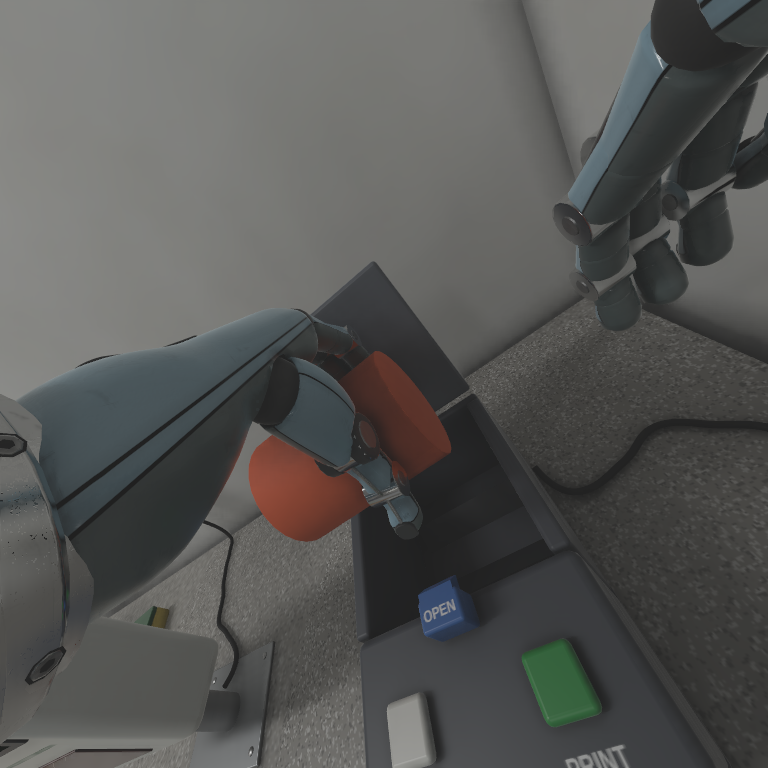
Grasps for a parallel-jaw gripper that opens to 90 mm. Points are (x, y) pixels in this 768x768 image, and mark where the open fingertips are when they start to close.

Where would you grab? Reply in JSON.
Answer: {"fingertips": [[514, 699], [612, 663]]}

